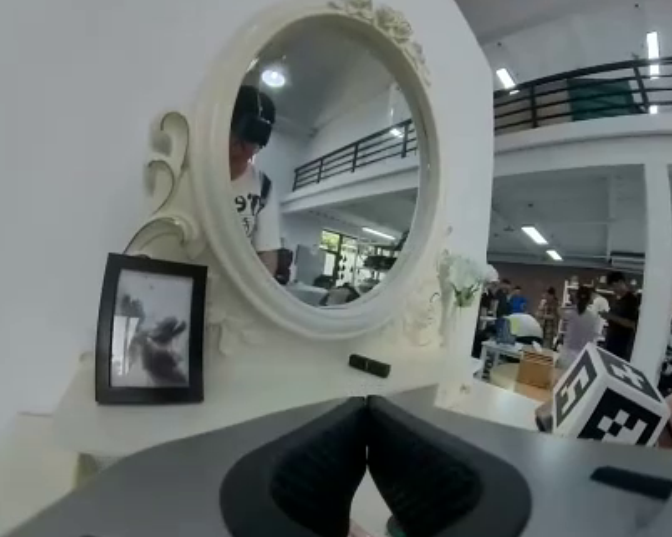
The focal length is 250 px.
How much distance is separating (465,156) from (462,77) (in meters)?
0.301

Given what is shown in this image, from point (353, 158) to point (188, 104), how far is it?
0.308 m

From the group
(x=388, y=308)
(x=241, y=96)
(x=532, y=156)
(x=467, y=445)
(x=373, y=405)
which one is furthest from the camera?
(x=532, y=156)

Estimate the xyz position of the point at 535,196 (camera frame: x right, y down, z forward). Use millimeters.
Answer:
(2832, -1068, 2913)

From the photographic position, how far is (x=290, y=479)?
0.061 meters

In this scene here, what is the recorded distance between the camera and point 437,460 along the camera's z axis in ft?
0.201

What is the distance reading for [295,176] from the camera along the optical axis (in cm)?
40.4

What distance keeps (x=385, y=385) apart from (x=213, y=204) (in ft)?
1.189

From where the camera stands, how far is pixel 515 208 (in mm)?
3505

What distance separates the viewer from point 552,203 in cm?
293.6

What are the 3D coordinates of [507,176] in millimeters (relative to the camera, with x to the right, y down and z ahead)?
(2007, -1121, 2513)

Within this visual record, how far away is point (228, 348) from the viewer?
33.8cm

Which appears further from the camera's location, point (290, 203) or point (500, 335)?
point (500, 335)

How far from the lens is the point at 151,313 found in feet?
0.818

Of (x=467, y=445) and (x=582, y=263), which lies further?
(x=582, y=263)

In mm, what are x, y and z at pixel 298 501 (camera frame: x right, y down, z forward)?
(-14, 72, 62)

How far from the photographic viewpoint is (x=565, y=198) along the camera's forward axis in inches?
103.88

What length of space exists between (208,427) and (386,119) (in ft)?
2.091

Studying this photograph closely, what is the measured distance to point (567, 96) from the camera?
191.3cm

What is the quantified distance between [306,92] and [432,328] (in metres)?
0.593

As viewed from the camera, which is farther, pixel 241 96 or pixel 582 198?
pixel 582 198

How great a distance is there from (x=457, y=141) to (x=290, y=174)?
20.86 inches

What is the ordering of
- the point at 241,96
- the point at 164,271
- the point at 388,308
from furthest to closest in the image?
the point at 388,308 > the point at 241,96 > the point at 164,271
